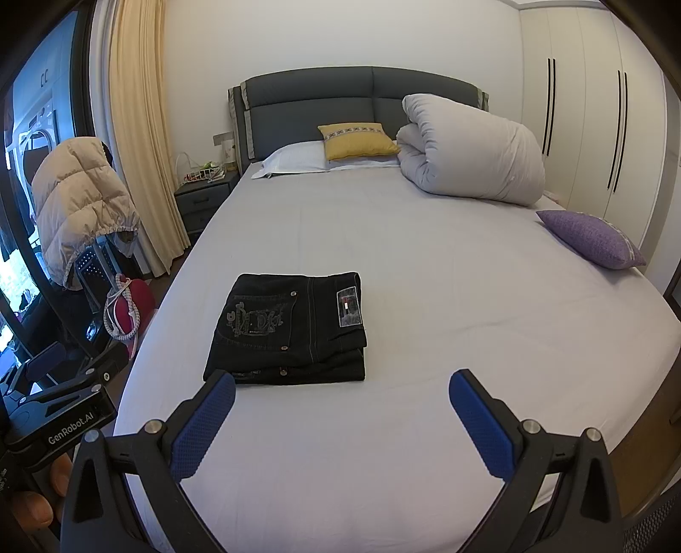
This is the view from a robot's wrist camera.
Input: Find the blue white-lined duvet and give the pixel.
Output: no blue white-lined duvet in view
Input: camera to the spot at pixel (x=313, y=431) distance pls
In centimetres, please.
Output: 34
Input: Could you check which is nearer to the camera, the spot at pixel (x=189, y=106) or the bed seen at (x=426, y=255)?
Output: bed seen at (x=426, y=255)
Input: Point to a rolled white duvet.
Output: (x=473, y=149)
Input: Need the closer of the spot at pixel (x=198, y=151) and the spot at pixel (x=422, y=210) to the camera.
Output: spot at pixel (x=422, y=210)
